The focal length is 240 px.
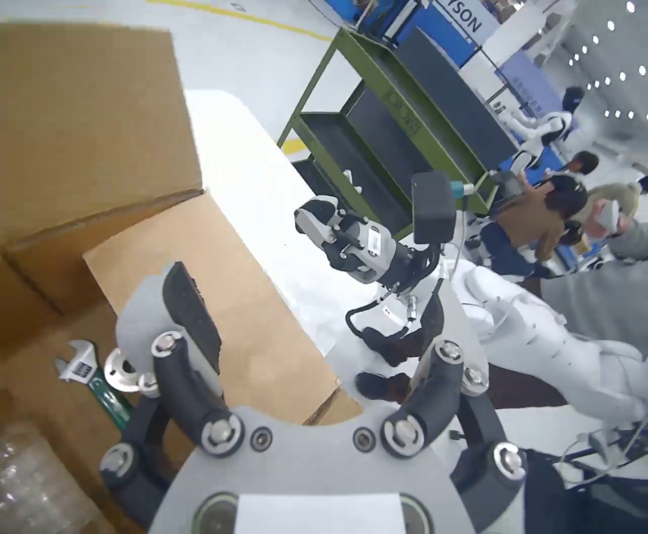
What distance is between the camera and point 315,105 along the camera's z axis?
6.681ft

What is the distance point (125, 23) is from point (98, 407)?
84.39 inches

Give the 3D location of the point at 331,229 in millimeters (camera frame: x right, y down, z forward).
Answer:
(19, -44, 271)

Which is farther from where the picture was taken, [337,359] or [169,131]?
[337,359]

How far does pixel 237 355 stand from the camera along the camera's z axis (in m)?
0.202

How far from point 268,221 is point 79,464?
0.414 meters

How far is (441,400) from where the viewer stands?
0.248ft

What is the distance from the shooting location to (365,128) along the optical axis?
1.118m

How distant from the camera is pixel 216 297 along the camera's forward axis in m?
0.214

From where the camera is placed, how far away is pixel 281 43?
87.24 inches

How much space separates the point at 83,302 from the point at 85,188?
0.508ft

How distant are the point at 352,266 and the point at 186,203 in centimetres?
18.1

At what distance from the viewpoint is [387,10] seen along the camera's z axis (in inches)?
127.96

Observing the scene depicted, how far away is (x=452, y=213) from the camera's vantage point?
186 millimetres

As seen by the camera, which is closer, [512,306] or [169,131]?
[169,131]

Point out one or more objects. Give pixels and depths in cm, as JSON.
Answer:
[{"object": "adjustable wrench", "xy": [86, 374], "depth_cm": 24.2}, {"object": "small round metal fitting", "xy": [118, 370], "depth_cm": 25.6}]

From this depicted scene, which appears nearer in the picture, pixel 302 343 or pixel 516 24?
pixel 302 343

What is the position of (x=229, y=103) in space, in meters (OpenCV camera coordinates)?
(-0.198, -0.383, 0.549)
